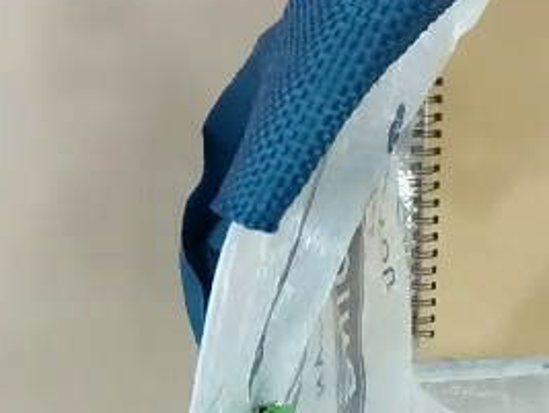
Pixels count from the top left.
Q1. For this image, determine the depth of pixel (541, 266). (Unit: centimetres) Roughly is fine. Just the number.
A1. 34

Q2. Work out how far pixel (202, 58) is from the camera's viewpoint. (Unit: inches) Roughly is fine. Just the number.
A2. 14

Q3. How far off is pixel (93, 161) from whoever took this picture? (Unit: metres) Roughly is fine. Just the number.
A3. 0.37

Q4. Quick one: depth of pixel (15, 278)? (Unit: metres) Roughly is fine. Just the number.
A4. 0.38

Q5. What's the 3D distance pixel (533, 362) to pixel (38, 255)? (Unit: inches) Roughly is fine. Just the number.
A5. 10

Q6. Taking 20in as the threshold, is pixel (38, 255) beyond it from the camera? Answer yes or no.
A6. no

